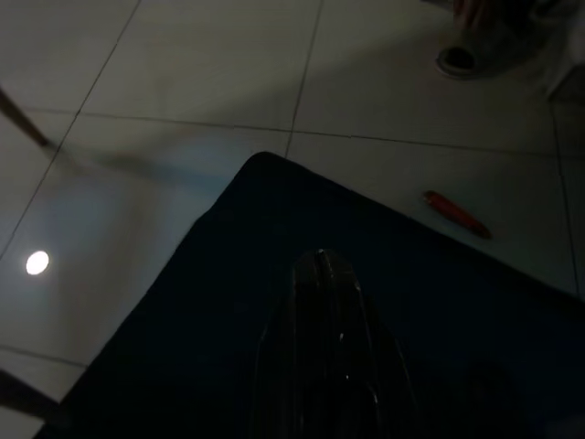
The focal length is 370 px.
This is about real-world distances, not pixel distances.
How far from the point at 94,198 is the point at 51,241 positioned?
0.441 feet

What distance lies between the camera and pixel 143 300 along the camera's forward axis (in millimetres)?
723

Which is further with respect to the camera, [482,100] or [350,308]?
[482,100]

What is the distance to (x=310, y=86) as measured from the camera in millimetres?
946

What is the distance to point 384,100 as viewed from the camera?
912 mm

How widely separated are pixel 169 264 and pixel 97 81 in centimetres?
61.8

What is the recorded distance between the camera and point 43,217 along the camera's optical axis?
2.786 feet

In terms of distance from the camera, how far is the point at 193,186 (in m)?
0.85

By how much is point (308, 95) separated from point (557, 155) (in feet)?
2.00

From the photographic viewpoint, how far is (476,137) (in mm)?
860

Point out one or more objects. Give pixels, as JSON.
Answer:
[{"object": "dark mat", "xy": [228, 301]}]

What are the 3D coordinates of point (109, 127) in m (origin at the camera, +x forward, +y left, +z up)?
(0.941, 0.470, 0.245)

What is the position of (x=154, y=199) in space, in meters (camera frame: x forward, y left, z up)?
(0.847, 0.315, 0.051)

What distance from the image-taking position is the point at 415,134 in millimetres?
869

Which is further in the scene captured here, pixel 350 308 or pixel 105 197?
pixel 105 197

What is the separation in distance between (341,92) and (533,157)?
482mm

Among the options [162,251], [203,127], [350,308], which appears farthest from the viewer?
[203,127]

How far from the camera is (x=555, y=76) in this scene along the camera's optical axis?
0.86m
